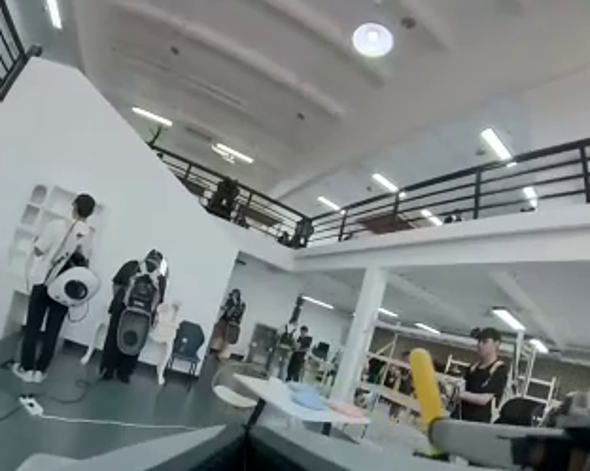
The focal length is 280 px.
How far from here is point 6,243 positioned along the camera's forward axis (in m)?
2.412

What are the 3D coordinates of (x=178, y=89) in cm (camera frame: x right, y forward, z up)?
(-280.8, 669.6, 382.3)

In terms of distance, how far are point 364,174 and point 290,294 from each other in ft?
12.284

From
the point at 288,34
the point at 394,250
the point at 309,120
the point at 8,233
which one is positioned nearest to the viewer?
the point at 8,233

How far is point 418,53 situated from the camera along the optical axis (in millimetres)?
4991

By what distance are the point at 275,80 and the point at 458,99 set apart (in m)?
3.707

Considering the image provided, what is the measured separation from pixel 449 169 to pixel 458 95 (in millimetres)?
2475

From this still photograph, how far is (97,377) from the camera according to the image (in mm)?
2298

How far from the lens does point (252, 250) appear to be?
230.20 inches

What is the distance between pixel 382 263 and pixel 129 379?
12.163 feet

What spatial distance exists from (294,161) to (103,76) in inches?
219.77

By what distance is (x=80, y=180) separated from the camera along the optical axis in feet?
9.938

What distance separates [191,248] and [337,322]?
4.756 m

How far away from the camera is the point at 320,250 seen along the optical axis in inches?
216.54

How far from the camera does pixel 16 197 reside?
2548 mm

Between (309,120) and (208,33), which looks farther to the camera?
(309,120)

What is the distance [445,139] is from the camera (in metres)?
5.865

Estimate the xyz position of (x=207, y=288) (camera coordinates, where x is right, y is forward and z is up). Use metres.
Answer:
(-1.234, 3.836, -0.732)

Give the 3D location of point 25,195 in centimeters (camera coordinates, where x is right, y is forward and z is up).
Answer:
(-324.3, 261.8, 64.4)

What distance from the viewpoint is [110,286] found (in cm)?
310.1

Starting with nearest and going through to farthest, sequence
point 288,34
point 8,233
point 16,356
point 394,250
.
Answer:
point 16,356
point 8,233
point 394,250
point 288,34

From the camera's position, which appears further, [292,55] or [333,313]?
[333,313]
